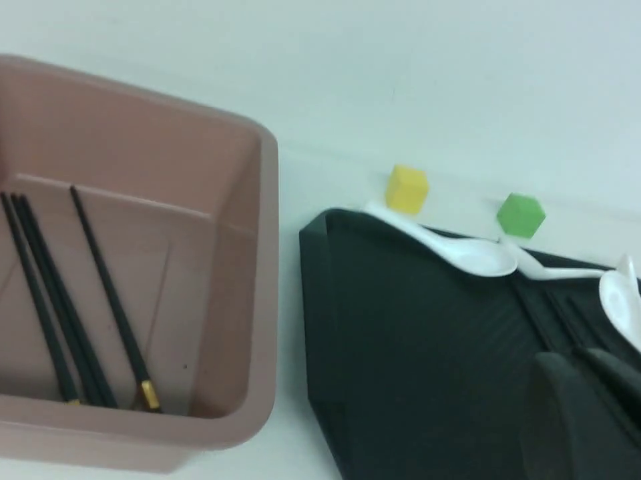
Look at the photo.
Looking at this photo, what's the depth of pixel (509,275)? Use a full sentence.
The range from the camera to pixel (509,275) is 23.4 inches.

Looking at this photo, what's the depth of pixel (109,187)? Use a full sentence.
The range from the camera to pixel (109,187) is 20.0 inches.

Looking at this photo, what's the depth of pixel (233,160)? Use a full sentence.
The range from the camera to pixel (233,160) is 19.8 inches.

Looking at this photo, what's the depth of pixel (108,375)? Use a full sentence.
The range from the camera to pixel (108,375) is 15.2 inches.

